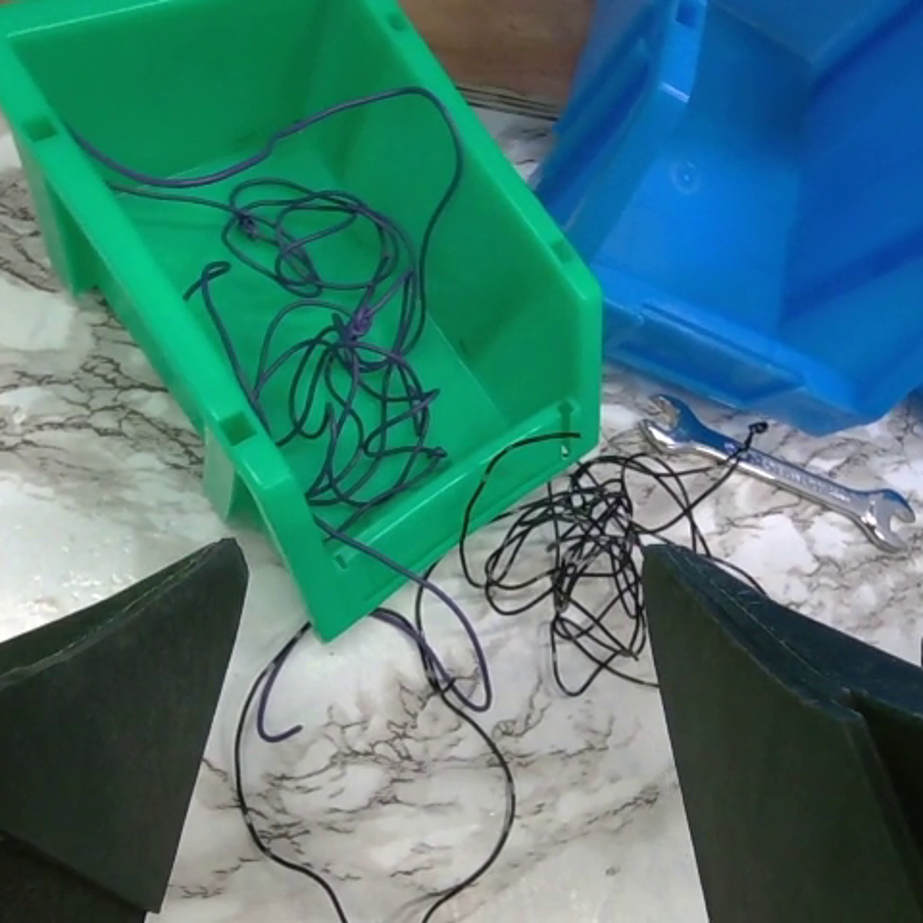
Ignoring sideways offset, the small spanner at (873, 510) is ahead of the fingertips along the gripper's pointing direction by 13.0 cm.
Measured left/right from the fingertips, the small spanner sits 19.2 cm to the right.
